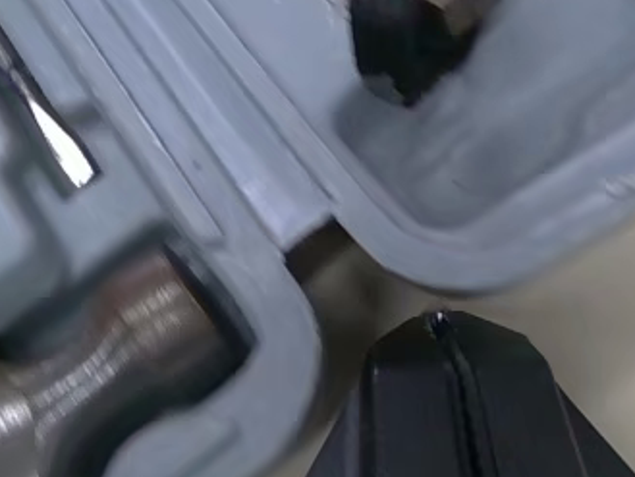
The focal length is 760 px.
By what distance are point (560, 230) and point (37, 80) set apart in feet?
0.25

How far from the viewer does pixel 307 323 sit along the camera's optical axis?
86 millimetres

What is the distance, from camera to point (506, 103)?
98 millimetres

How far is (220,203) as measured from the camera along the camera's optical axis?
94 millimetres

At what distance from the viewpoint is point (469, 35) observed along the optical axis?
0.10 meters

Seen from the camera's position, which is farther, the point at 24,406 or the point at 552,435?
the point at 24,406

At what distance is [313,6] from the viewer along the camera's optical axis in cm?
10.4

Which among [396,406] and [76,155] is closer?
[396,406]

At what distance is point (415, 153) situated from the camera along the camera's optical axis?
9.6 cm

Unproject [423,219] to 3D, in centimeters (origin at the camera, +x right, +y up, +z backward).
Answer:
(1.3, 0.2, -9.2)

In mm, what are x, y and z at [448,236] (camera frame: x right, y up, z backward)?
(15, 0, -88)

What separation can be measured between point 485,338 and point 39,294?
0.06 m

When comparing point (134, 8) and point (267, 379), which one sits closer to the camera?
point (267, 379)

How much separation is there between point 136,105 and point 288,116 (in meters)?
0.02

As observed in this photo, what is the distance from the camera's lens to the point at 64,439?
9.2 centimetres

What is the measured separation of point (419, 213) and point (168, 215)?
0.106 ft

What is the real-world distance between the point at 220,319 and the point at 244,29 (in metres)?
0.04

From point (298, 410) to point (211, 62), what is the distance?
4.8cm

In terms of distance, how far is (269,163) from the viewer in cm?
9.5

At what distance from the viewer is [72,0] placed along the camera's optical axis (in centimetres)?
11.1

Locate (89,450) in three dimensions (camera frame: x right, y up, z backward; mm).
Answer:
(-27, -26, -92)
